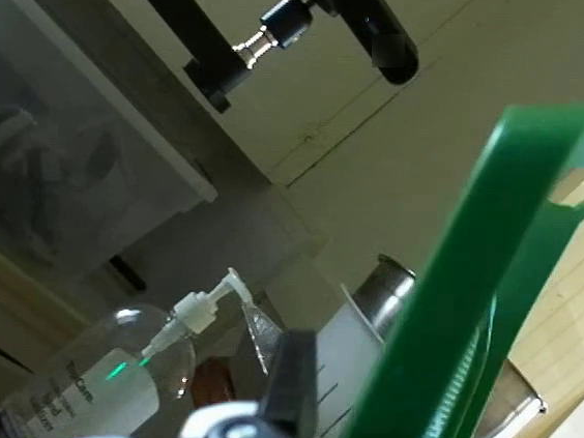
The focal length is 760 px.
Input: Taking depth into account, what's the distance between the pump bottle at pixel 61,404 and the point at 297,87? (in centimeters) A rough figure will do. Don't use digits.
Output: Eighty-six centimetres.
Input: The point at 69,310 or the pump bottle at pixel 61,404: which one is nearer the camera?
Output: The pump bottle at pixel 61,404.
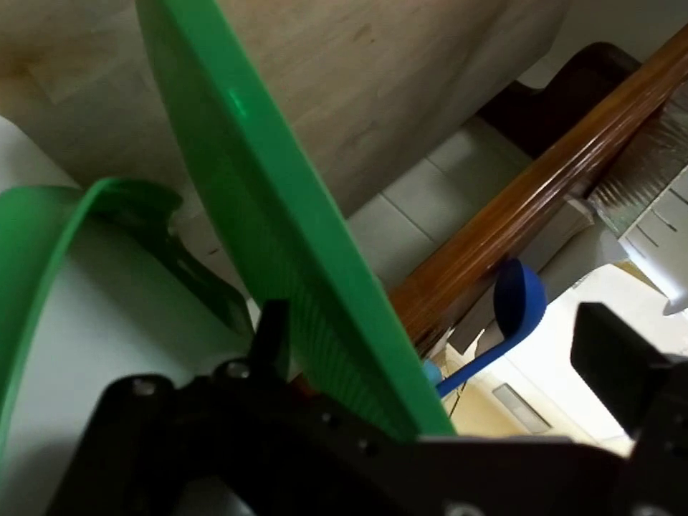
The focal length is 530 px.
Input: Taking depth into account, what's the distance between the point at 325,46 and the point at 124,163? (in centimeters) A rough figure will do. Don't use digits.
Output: Fourteen centimetres.
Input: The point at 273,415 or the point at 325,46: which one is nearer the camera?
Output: The point at 273,415.
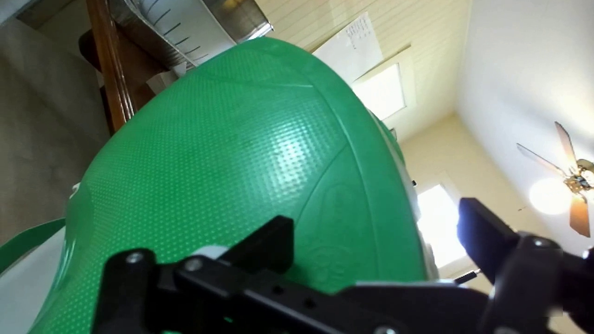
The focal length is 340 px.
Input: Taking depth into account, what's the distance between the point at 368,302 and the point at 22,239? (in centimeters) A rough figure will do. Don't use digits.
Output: Forty-one centimetres.
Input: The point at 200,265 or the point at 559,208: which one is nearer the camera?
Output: The point at 200,265.
